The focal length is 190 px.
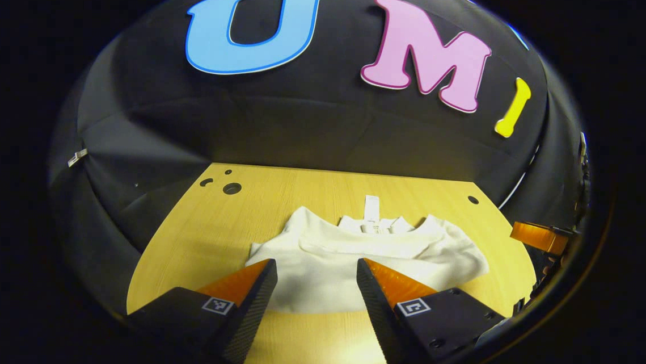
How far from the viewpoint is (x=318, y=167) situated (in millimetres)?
556

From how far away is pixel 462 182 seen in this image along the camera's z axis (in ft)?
2.04

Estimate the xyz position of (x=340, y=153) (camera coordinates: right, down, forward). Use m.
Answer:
(0.048, -0.092, 0.503)

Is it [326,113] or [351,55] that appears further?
[326,113]

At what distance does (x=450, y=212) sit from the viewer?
467 mm

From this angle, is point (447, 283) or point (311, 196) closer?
point (447, 283)

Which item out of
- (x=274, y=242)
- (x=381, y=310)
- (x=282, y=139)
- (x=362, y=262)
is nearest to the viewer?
(x=381, y=310)

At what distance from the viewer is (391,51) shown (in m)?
0.23

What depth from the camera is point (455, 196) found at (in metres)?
0.54

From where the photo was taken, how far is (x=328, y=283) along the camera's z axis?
10.20 inches

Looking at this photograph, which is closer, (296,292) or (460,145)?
(296,292)

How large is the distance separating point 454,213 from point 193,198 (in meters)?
0.79

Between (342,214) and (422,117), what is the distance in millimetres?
334

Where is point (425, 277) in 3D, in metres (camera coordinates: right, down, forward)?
(0.209, 0.219, 0.278)

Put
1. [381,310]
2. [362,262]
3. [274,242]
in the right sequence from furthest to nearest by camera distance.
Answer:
1. [274,242]
2. [362,262]
3. [381,310]

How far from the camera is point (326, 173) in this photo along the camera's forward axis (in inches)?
22.73

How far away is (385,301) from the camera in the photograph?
82 mm

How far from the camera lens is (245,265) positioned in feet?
0.94

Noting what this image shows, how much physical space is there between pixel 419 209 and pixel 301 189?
0.35 metres

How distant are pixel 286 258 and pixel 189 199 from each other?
0.35 meters

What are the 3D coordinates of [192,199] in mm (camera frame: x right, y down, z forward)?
(-365, 56, 413)

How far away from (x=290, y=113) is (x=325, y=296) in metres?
0.42

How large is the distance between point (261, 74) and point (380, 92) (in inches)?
9.62
